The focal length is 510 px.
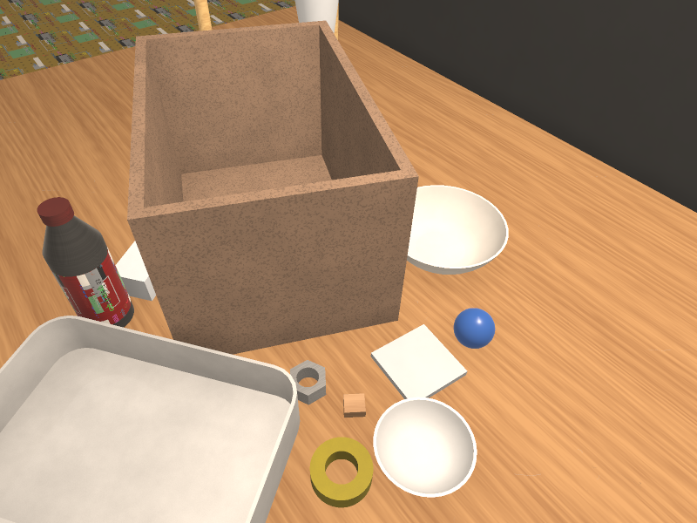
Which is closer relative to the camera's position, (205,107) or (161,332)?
(161,332)

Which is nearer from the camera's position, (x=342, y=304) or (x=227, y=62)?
(x=342, y=304)

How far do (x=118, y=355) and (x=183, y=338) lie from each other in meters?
0.096

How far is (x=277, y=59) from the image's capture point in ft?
2.435

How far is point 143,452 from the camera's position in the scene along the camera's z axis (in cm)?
51.2

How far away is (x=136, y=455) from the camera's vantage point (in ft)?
1.675

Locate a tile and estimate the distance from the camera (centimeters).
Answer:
(418, 363), 58.5 centimeters

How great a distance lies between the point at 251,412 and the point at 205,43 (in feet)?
1.616

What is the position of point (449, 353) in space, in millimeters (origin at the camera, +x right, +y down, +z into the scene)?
(117, 107, 596)

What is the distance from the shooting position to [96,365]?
1.906 ft

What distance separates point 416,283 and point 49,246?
0.427m

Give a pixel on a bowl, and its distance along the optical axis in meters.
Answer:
(455, 230), 0.748 meters

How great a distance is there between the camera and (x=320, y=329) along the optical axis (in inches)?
23.94

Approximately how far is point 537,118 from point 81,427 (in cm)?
87.3

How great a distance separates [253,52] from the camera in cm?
72.6

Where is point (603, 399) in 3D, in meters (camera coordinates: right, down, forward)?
(0.282, 0.153, 0.567)

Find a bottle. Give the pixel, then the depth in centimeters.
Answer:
[83,265], 53.5 centimeters

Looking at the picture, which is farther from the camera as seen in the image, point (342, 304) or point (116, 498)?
point (342, 304)

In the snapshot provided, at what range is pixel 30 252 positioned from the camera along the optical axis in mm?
708

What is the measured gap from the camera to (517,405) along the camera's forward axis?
1.837ft
